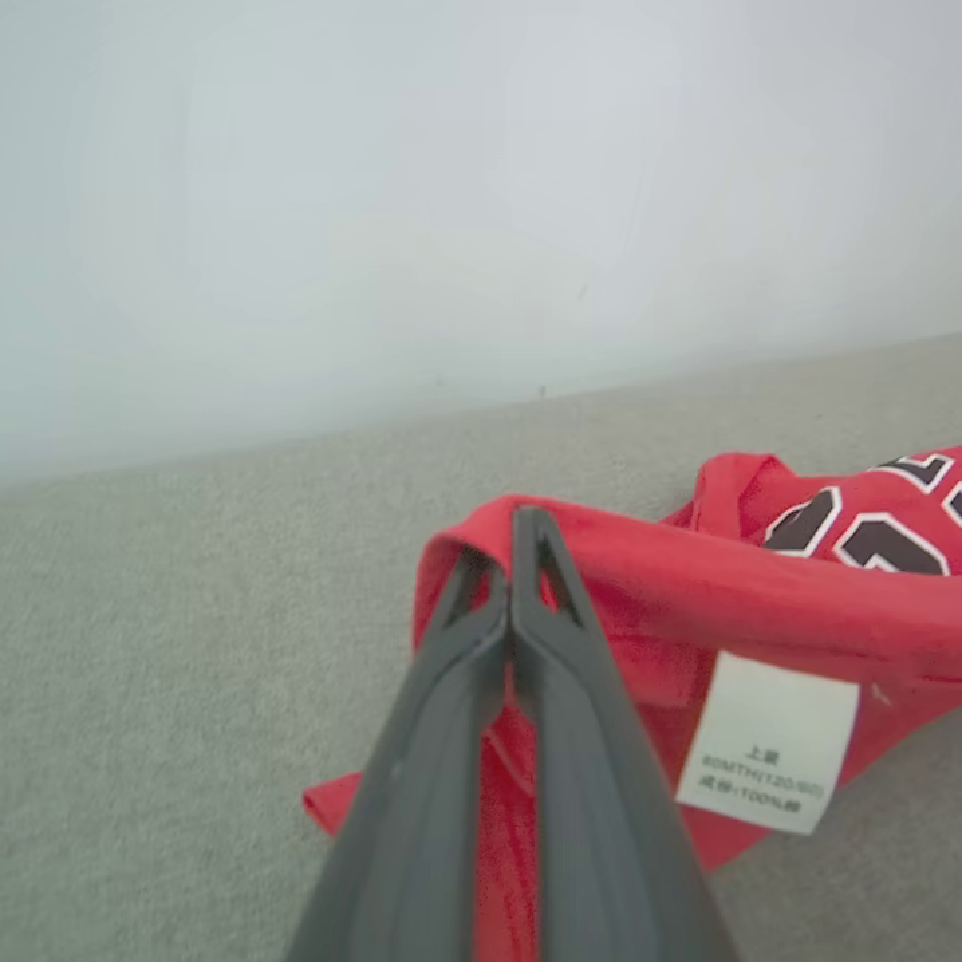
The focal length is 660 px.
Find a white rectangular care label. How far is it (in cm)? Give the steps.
Location: (760, 775)
Edge pixels: (699, 723), (842, 764)
Size in pixels = √((842 − 699)² + (764 − 723)²) = 149 px
Actual size ≈ 2.7 cm
Depth = focal length × actual size / size in pixels = 660 × 2.7 / 149 = 12.0 cm
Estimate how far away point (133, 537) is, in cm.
27.1
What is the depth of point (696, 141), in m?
0.47
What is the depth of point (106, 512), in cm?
28.9
